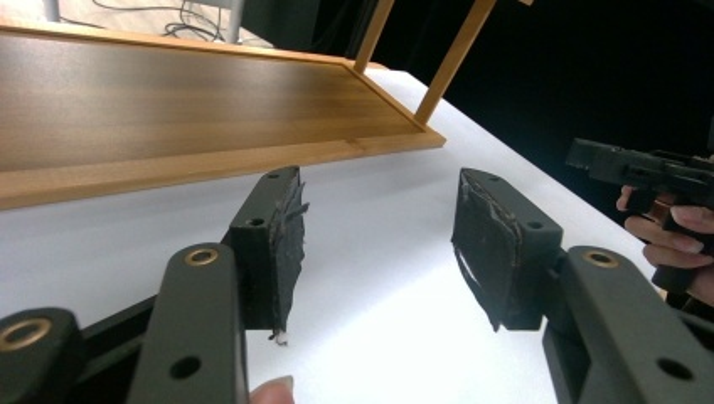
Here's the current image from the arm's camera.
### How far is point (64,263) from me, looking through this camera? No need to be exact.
0.18 meters

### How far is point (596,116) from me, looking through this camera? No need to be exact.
1.01 meters

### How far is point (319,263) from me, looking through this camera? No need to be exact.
0.25 meters

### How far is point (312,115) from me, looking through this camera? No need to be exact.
0.40 meters

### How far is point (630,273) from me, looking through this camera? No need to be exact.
0.07 meters

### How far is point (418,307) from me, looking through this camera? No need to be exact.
0.25 meters

